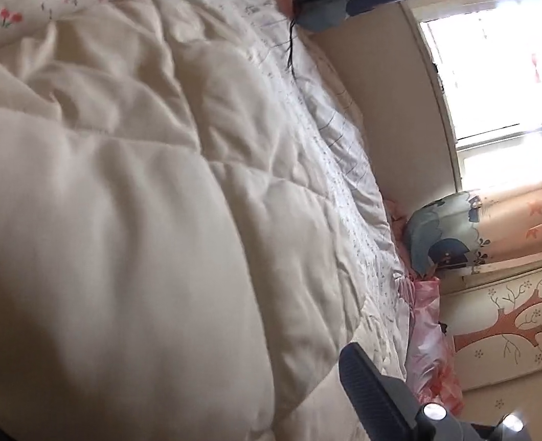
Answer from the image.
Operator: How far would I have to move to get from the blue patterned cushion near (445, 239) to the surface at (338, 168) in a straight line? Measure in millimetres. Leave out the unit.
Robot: 906
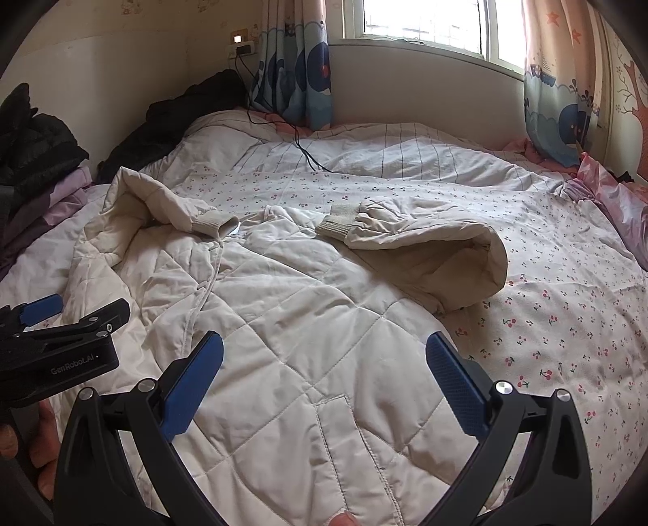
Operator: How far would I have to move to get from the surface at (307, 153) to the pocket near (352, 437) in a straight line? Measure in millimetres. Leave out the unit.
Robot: 700
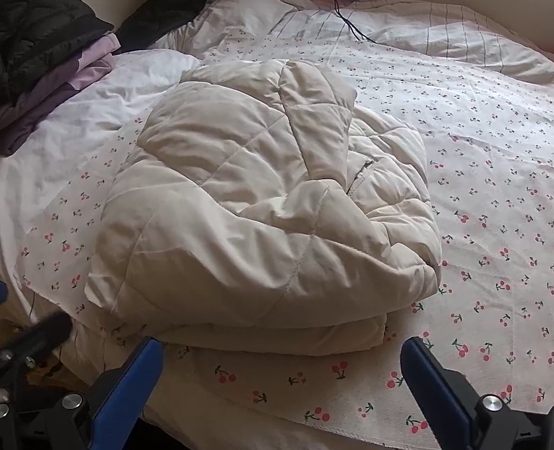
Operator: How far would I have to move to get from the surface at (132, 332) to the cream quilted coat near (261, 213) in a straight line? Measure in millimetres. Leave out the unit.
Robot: 161
